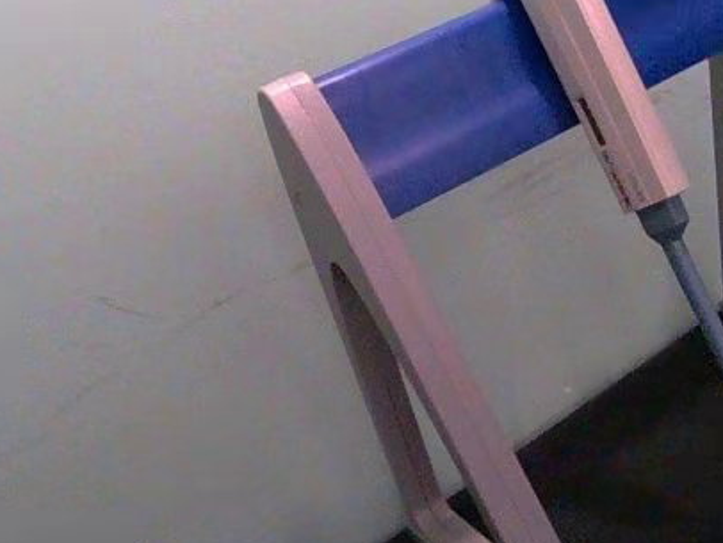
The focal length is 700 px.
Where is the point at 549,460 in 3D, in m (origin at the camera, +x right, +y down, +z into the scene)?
(0.120, 0.120, 0.451)

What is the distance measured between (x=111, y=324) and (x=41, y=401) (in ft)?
0.183

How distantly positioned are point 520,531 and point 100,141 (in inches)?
11.11

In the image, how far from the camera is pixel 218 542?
17.25 inches

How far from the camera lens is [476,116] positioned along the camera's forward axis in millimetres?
300

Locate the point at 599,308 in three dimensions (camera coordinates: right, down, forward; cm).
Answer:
(16.7, 2.6, 49.2)

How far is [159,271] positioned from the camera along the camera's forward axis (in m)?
0.398

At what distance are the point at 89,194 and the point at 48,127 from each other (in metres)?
0.040

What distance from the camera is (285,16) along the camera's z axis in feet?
1.290

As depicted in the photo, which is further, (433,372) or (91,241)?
(91,241)

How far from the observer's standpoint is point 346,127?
289 mm

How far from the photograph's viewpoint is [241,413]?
42.9cm

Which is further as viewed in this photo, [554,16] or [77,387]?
[77,387]

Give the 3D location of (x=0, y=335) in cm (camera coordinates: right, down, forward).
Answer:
(-19.3, 3.4, 37.6)

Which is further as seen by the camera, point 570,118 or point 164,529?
point 164,529

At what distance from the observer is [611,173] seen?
0.956 ft

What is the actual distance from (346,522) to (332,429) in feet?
0.212

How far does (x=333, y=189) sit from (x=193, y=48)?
15.6 cm

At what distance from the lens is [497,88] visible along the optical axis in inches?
11.81

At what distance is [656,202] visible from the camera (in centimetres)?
27.9

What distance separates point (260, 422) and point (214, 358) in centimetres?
5.1
